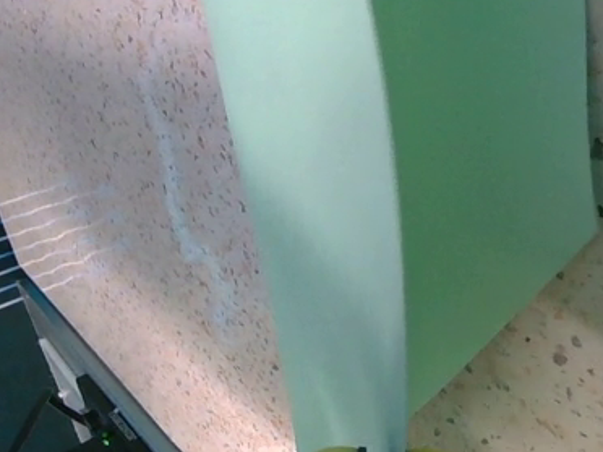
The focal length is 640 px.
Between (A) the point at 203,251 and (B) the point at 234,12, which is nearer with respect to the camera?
(B) the point at 234,12

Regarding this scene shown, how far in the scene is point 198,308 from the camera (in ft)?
0.85

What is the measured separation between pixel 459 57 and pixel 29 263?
59.5 centimetres

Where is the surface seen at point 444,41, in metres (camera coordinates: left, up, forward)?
(-0.019, 0.025, 0.085)

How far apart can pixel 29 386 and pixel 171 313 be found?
568 millimetres

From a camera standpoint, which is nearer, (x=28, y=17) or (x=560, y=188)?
(x=560, y=188)

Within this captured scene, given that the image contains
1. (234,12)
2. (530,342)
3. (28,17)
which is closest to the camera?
(530,342)

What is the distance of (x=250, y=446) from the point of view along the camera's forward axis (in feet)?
0.89

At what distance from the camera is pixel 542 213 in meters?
0.09

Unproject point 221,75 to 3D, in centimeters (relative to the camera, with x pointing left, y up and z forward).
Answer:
(2.1, 4.0, 17.1)

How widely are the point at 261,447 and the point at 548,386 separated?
172mm

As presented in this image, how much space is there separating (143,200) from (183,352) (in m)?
0.08

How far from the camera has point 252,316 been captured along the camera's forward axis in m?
0.22

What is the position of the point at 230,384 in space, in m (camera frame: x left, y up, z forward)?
(0.028, -0.065, 0.263)

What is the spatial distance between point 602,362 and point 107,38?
19.9 cm

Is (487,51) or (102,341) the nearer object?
(487,51)

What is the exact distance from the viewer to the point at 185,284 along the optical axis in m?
0.26

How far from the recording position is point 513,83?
0.280 ft

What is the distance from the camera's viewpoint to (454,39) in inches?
3.33

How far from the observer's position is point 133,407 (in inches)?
18.35

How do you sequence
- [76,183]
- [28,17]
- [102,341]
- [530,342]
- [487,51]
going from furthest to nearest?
[102,341]
[76,183]
[28,17]
[530,342]
[487,51]

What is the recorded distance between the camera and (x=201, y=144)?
0.20 metres

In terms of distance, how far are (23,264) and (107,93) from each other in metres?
0.45
